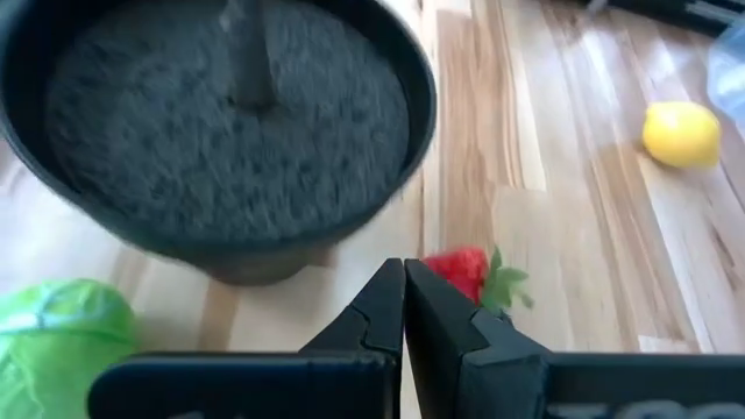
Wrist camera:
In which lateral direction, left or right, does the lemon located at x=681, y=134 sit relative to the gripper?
right

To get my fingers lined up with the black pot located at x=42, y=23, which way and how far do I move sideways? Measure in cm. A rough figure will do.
left: 11

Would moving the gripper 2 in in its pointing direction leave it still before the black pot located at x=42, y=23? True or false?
false

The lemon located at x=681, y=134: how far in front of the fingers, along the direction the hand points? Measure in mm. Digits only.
180

